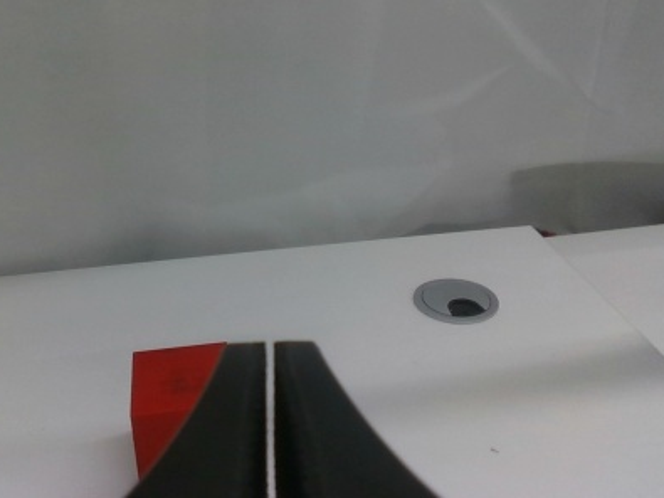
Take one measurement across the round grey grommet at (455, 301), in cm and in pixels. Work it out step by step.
Real span ~ 5.6 cm
Edge pixels: (414, 301), (496, 301)
Span in pixels = 496 - 414 = 82 px
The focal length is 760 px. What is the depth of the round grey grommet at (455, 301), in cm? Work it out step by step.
Depth = focal length * real span / span in pixels = 760 * 5.6 / 82 = 51.9 cm
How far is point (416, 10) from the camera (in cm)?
57.6
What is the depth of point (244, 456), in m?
0.083
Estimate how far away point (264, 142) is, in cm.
59.4
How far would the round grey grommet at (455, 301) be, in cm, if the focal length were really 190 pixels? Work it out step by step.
Depth = focal length * real span / span in pixels = 190 * 5.6 / 82 = 13.0 cm
